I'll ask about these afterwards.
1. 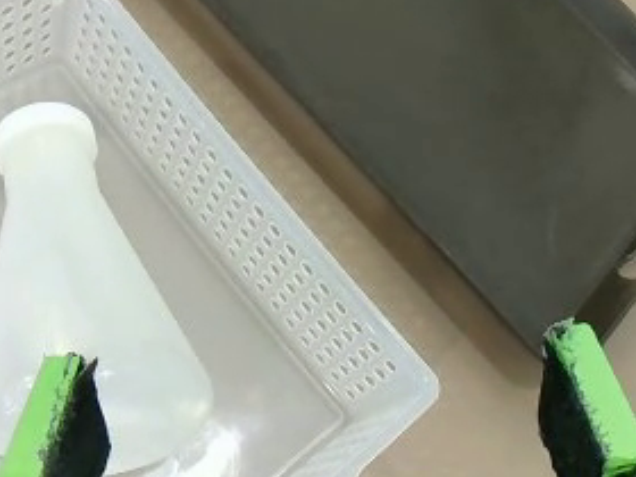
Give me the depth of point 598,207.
53.2 centimeters.
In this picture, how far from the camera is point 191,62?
48.2 centimeters.
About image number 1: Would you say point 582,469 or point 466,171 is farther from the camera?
Point 466,171.
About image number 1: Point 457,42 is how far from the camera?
55.1 centimeters.
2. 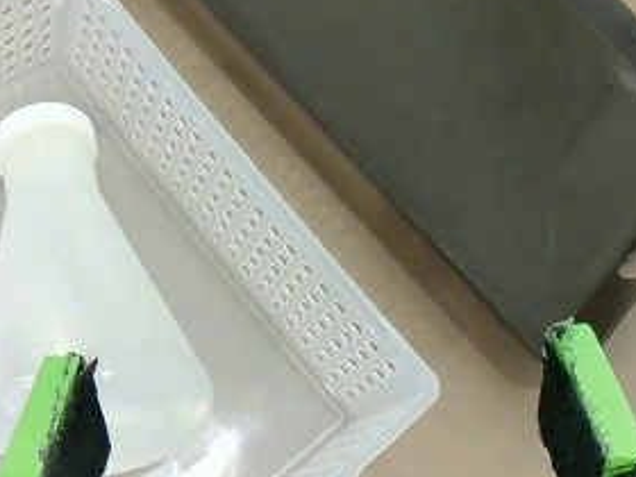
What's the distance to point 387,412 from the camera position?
37.5 centimeters.
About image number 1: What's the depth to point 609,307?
48.1 centimeters.
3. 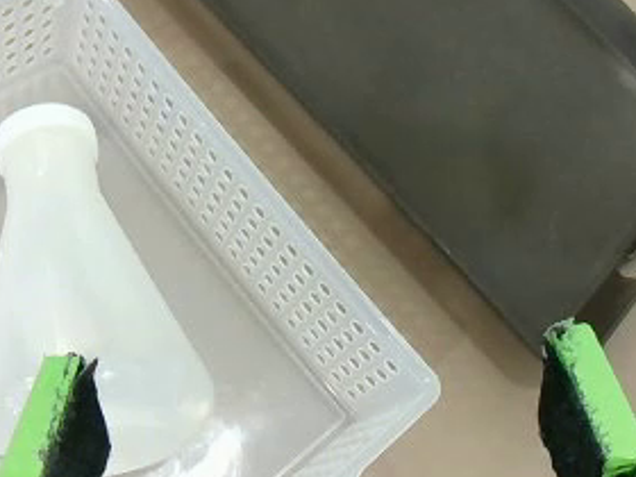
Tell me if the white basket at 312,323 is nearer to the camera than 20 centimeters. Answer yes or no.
No.
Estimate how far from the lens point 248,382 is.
41.8 centimeters.
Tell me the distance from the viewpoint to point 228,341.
42.3 centimeters.
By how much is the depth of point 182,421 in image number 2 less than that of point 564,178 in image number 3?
19.0 centimeters.
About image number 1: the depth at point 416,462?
42.8 centimeters.
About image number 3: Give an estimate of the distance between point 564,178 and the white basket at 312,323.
22.5 centimeters.
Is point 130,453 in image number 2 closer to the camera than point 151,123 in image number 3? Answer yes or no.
Yes.
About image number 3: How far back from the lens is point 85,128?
39.0 centimeters.
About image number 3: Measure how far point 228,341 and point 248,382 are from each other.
2.4 centimeters.
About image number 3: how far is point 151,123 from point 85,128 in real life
3.9 centimeters.
